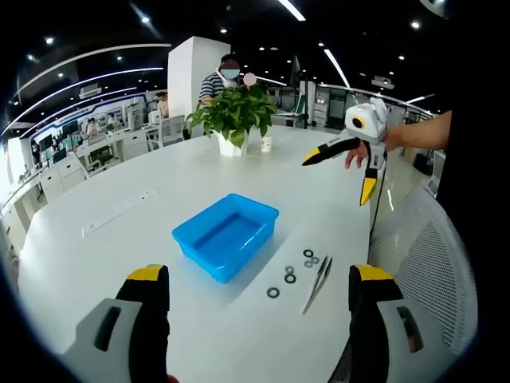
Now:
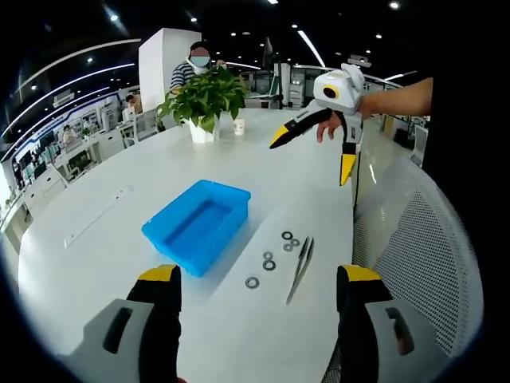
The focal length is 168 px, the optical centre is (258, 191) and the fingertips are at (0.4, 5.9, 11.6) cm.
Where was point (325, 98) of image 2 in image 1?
[353, 128]
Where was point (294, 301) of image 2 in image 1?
[310, 312]
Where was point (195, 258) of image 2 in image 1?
[222, 265]
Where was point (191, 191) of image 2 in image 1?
[221, 203]
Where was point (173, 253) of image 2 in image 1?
[200, 258]
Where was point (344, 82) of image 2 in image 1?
[370, 114]
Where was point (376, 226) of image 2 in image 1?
[389, 251]
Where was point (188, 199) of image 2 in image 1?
[218, 210]
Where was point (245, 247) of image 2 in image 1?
[269, 260]
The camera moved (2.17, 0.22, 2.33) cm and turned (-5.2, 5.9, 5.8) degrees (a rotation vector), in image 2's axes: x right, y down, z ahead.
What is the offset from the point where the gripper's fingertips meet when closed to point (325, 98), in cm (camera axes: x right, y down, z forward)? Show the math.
In image 1: (353, 128)
Lens distortion: too large to triangulate
Depth ≈ 23.3 cm
Right of the camera ≈ 11.2 cm
Down from the camera ≈ -15.5 cm
Offset = (right, down, depth) - fingertips = (11.2, -15.5, 23.3) - (0.4, 5.9, 11.6) = (10.8, -21.4, 11.7) cm
Would the fingertips close on that exact spot? no
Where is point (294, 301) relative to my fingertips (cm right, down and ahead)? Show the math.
In image 1: (310, 312)
Lens distortion: too large to triangulate
Depth ≈ 18.3 cm
Right of the camera ≈ 4.8 cm
Down from the camera ≈ 14.3 cm
Offset = (right, down, depth) - fingertips = (4.8, 14.3, 18.3) - (0.4, 5.9, 11.6) = (4.4, 8.4, 6.7) cm
Would the fingertips close on that exact spot? no
